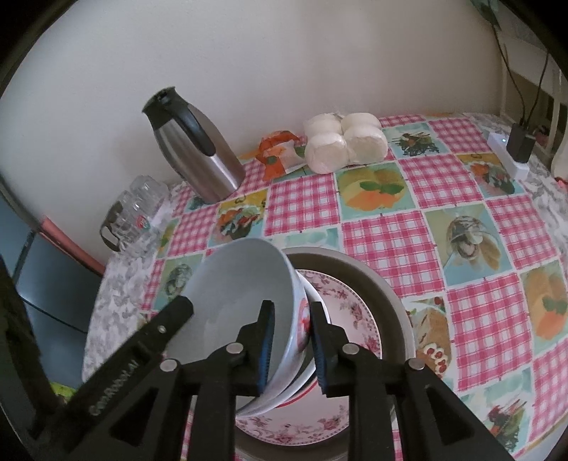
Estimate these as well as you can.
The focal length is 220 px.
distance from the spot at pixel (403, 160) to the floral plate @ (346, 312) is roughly 293 mm
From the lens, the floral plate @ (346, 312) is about 203 mm away.
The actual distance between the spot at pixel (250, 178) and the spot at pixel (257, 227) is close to 155 mm.
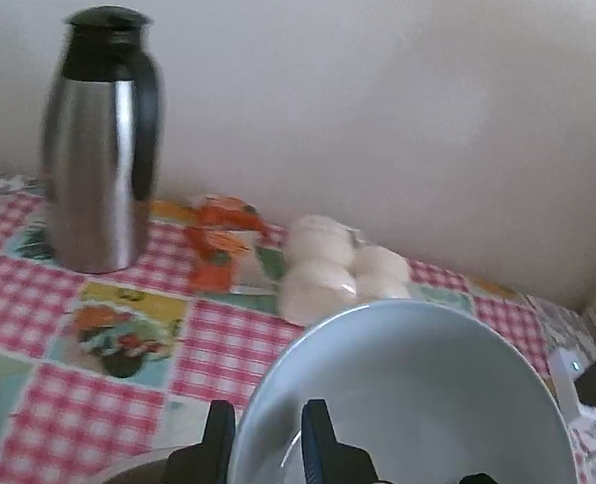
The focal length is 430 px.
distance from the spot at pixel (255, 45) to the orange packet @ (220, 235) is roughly 242 mm
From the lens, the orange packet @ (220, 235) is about 473 mm away.
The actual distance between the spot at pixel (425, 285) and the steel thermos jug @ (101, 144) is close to 445 mm.
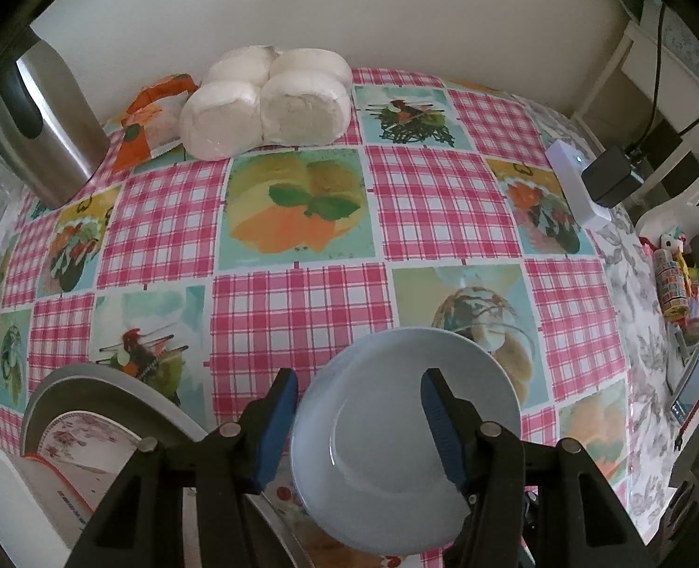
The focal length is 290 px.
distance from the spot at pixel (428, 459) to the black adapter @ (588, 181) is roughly 317 mm
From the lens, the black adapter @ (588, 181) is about 219 mm away.
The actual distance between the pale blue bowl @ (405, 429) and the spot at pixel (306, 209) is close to 165 mm.
